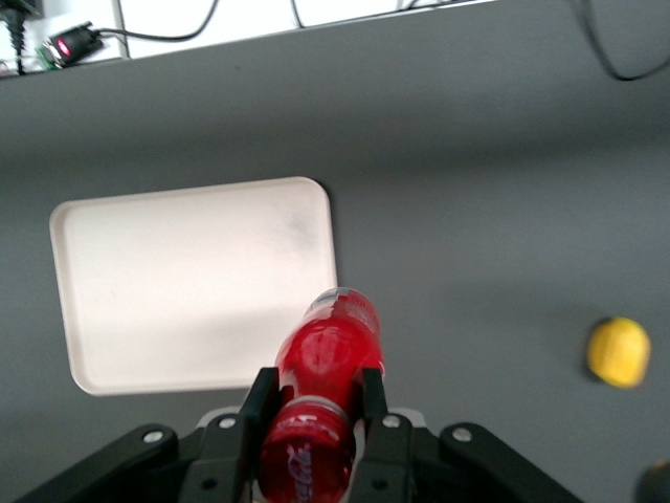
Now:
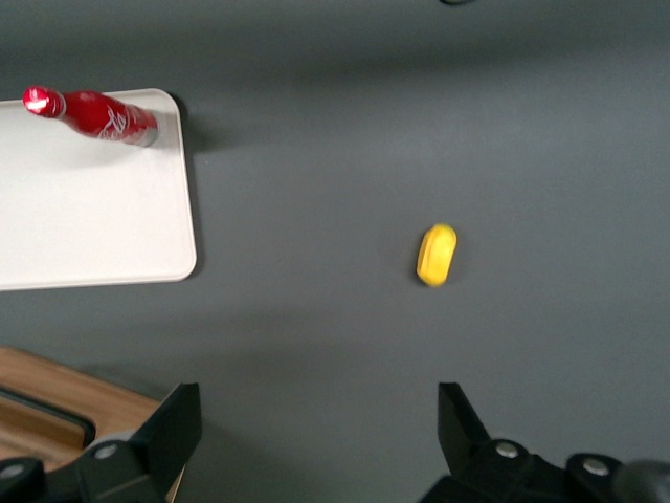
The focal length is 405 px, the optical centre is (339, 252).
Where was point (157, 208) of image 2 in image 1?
[300, 301]
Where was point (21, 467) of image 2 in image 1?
on the gripper
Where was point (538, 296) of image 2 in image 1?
out of view
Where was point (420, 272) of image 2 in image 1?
[600, 372]
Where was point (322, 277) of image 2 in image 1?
[484, 376]
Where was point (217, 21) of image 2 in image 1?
[372, 104]
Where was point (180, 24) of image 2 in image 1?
[332, 108]
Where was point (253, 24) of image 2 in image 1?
[412, 107]
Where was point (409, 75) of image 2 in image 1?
[583, 157]
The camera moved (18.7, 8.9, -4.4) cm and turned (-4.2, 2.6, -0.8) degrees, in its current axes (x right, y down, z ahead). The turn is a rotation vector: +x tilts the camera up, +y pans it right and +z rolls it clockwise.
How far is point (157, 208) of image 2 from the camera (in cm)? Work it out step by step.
Same point in image 1: (300, 301)
Lens distortion: small
With the camera's turn undone = (300, 301) rotated by (4.2, -2.6, 0.8) degrees = (281, 271)
Parallax in x = 281 − 157 = 124 px
Pixels from centre = 281 − 339 = -58 px
Depth = (focal length × move right − pixels from centre × move ahead) ÷ parallax = (405 × 18.7 − (-58) × (-4.4)) ÷ 124 = (7573.5 − 255.2) ÷ 124 = 7318.3 ÷ 124 = 59.0 cm
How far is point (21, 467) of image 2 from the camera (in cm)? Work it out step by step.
Same point in image 1: it moves with the camera, so can't triangulate
Depth by eye ≈ 9.1 cm
